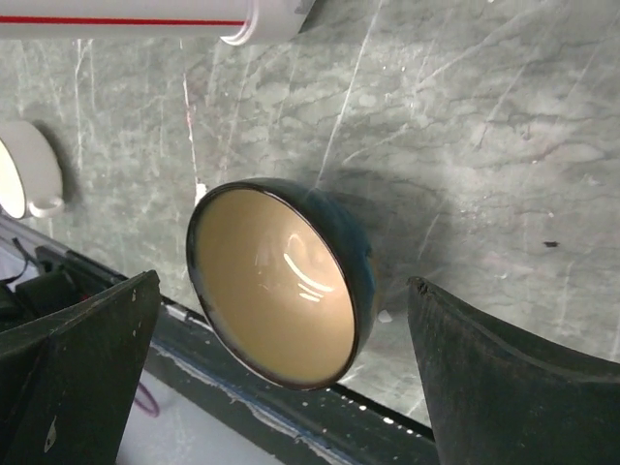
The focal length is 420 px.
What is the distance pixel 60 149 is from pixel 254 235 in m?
0.332

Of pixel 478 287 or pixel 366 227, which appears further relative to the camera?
pixel 366 227

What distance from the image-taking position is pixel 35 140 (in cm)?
44.3

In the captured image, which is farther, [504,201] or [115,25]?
[504,201]

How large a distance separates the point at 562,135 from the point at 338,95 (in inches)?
4.48

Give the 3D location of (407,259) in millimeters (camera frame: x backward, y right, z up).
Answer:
(-248, 57, -16)

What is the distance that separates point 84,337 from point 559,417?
3.80 inches

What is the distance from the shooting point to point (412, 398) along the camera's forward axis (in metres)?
0.280

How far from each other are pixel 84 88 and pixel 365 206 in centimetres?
31.2

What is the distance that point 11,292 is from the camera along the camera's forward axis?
0.493 metres

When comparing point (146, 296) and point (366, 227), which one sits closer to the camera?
point (146, 296)

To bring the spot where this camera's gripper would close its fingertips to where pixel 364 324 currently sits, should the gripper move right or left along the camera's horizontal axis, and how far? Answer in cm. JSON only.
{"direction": "right", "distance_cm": 3.7}

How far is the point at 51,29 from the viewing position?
0.442ft

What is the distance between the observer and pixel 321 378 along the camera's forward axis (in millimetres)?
232

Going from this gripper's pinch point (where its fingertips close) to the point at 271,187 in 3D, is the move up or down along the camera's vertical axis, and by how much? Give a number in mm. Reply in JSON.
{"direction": "up", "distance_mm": 40}

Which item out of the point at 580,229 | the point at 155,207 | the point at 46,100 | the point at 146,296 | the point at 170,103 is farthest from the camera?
the point at 46,100

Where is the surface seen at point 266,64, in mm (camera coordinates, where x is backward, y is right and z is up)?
(-260, -27, 105)

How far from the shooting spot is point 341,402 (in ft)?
1.051

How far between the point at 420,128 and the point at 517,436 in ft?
0.559

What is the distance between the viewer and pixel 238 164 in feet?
0.999

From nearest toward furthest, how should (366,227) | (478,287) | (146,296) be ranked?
1. (146,296)
2. (478,287)
3. (366,227)

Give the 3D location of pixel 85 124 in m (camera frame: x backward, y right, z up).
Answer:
(-0.414, -0.227, 0.109)

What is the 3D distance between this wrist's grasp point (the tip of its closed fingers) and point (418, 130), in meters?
0.120

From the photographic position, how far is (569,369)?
6.9 centimetres

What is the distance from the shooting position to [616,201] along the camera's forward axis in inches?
7.06

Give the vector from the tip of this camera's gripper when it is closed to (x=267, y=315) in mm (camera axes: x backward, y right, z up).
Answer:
(-127, -17, -36)

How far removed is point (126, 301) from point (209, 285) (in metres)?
0.145
